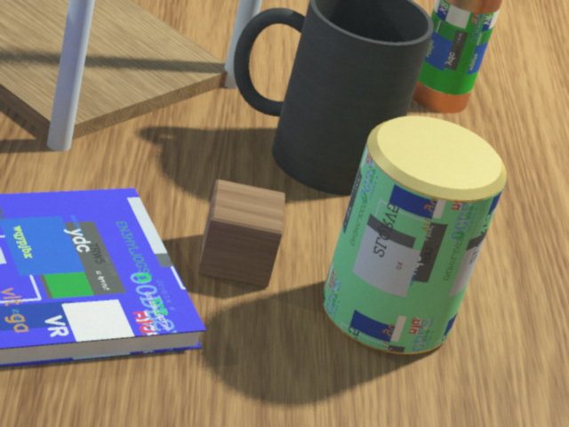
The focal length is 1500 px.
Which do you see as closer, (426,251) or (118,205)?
(426,251)

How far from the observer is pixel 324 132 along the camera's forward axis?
0.90m

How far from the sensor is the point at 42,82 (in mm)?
930

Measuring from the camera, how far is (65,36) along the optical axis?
0.85 meters

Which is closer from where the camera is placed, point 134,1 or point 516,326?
point 516,326

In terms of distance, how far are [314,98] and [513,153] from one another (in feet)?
0.60

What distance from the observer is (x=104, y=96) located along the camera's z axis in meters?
0.93

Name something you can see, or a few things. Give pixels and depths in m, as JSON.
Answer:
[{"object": "mug", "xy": [338, 83], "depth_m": 0.878}, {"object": "block", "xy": [242, 233], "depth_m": 0.807}]

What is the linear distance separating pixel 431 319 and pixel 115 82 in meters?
0.28

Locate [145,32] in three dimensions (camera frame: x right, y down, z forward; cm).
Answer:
(-9.4, -12.2, 101.0)

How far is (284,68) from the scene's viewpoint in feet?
3.40

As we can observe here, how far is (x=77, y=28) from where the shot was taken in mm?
845

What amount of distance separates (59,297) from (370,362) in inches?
6.59

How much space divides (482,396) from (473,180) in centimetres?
12.0

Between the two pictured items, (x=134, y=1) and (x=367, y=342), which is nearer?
(x=367, y=342)

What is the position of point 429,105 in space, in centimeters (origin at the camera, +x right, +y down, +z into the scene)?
(10.0, -7.4, 103.1)

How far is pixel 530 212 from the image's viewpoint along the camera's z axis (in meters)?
0.95

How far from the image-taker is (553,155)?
101.9cm
